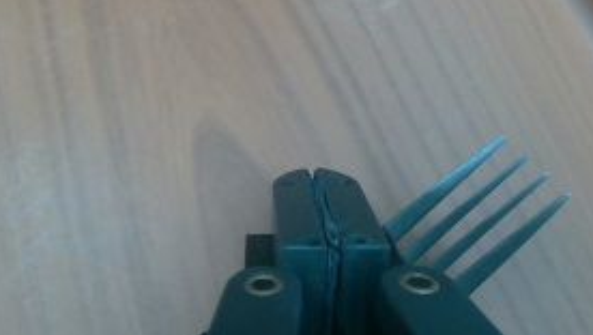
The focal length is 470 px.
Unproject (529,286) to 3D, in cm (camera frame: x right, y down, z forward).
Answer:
(5.6, 2.9, 11.4)

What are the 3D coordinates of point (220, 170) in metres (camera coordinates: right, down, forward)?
(-0.019, 0.001, 0.118)

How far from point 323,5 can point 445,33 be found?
0.116 ft

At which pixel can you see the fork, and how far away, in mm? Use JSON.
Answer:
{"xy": [441, 228], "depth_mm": 114}

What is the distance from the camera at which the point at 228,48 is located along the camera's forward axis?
129 mm

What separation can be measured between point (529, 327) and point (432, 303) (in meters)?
0.061

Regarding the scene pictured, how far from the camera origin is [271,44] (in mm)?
130

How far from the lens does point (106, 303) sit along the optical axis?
0.106 m

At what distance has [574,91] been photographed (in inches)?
5.15

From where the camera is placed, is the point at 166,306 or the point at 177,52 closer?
the point at 166,306

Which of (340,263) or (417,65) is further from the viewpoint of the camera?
(417,65)

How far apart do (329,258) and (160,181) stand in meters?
0.057

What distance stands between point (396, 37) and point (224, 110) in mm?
52

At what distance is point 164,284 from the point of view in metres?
0.108

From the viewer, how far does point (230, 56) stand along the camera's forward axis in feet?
0.421

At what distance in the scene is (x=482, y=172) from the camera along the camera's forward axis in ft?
0.401

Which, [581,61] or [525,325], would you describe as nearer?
[525,325]

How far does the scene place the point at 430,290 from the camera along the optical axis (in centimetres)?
6.8
